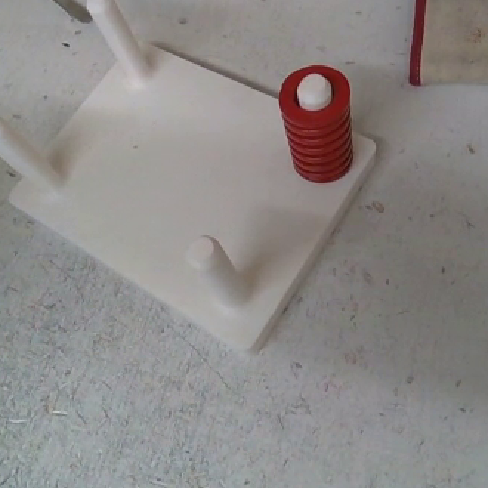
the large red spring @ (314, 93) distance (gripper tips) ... 159 millimetres
